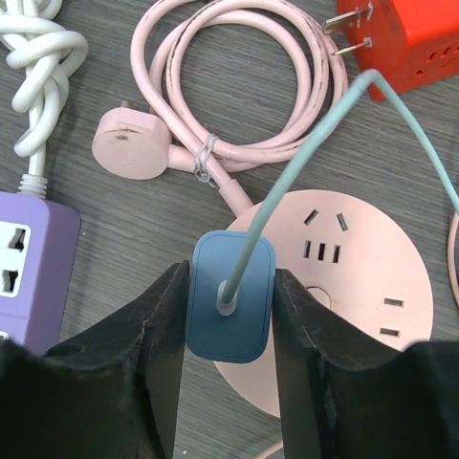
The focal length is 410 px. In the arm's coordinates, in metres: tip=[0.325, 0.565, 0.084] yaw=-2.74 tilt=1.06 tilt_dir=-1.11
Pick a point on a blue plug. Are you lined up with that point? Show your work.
Blue plug: pixel (231, 307)
Spot straight below the gripper: (229, 277)
Offset right in the image ≈ 0.003 m
Offset up in the image ≈ -0.011 m
Image right, in the arm's axes = (cos(yaw), sin(yaw)) = (cos(-2.74), sin(-2.74)) = (-0.920, -0.391)
Image up, in the arm's axes = (-sin(yaw), cos(yaw)) = (0.391, -0.920)
Move = offset right · image right + offset up · image up = 0.003 · (-0.920, -0.391) + (-0.011) · (0.391, -0.920) = (-0.007, 0.009) m
New position = tip + move = (0.325, 0.565) + (-0.007, 0.009) = (0.318, 0.574) m
Distance to move = √((-0.007)² + 0.009²) = 0.011 m
Lined up (within 0.02 m)? 0.011 < 0.02, so yes
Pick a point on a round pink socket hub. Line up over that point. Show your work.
Round pink socket hub: pixel (358, 277)
Spot straight below the gripper: (229, 277)
Offset right in the image ≈ 0.051 m
Offset up in the image ≈ 0.001 m
Image right, in the arm's axes = (cos(yaw), sin(yaw)) = (cos(-2.74), sin(-2.74)) = (-0.920, -0.391)
Image up, in the arm's axes = (-sin(yaw), cos(yaw)) = (0.391, -0.920)
Move = offset right · image right + offset up · image up = 0.051 · (-0.920, -0.391) + 0.001 · (0.391, -0.920) = (-0.047, -0.021) m
New position = tip + move = (0.325, 0.565) + (-0.047, -0.021) = (0.278, 0.544) m
Distance to move = √((-0.047)² + (-0.021)²) = 0.051 m
Already lined up (within 0.02 m)? 0.051 ≥ 0.02, so no
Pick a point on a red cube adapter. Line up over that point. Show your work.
Red cube adapter: pixel (433, 37)
Spot straight below the gripper: (229, 277)
Offset right in the image ≈ 0.081 m
Offset up in the image ≈ 0.094 m
Image right, in the arm's axes = (cos(yaw), sin(yaw)) = (cos(-2.74), sin(-2.74)) = (-0.920, -0.391)
Image up, in the arm's axes = (-sin(yaw), cos(yaw)) = (0.391, -0.920)
Move = offset right · image right + offset up · image up = 0.081 · (-0.920, -0.391) + 0.094 · (0.391, -0.920) = (-0.038, -0.118) m
New position = tip + move = (0.325, 0.565) + (-0.038, -0.118) = (0.287, 0.447) m
Distance to move = √((-0.038)² + (-0.118)²) = 0.124 m
Already lined up (within 0.02 m)? 0.124 ≥ 0.02, so no
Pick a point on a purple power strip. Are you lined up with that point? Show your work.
Purple power strip: pixel (4, 264)
Spot straight below the gripper: (229, 277)
Offset right in the image ≈ -0.109 m
Offset up in the image ≈ 0.007 m
Image right, in the arm's axes = (cos(yaw), sin(yaw)) = (cos(-2.74), sin(-2.74)) = (-0.920, -0.391)
Image up, in the arm's axes = (-sin(yaw), cos(yaw)) = (0.391, -0.920)
Move = offset right · image right + offset up · image up = -0.109 · (-0.920, -0.391) + 0.007 · (0.391, -0.920) = (0.103, 0.036) m
New position = tip + move = (0.325, 0.565) + (0.103, 0.036) = (0.428, 0.601) m
Distance to move = √(0.103² + 0.036²) = 0.109 m
Lined up (within 0.02 m)? 0.109 ≥ 0.02, so no
